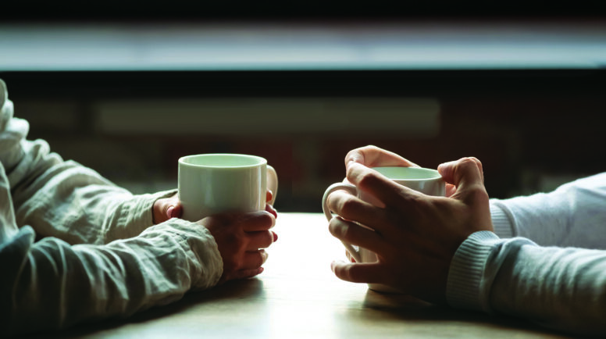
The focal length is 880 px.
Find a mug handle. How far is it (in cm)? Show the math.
Pixel: (330, 214)
Edges: (333, 183), (356, 262)
Size in pixels = √((356 − 333)² + (262 − 183)²) = 82 px
True size ≈ 7.7 cm
Distance from the camera = focal length × true size ÷ size in pixels = 880 × 7.7 ÷ 82 = 82.6 cm
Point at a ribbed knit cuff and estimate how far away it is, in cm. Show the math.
Pixel: (470, 272)
Edges: (461, 308), (480, 231)
Size in pixels = √((480 − 461)² + (308 − 231)²) = 79 px
True size ≈ 6.9 cm
Distance from the camera = focal length × true size ÷ size in pixels = 880 × 6.9 ÷ 79 = 76.9 cm
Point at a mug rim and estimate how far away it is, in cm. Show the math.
Pixel: (222, 155)
Edges: (179, 160), (266, 161)
Size in pixels = √((266 − 179)² + (161 − 160)²) = 87 px
True size ≈ 8.6 cm
Distance from the camera = focal length × true size ÷ size in pixels = 880 × 8.6 ÷ 87 = 87.0 cm
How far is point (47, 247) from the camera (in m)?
0.72
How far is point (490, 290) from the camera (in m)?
0.76
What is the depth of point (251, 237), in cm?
83.9
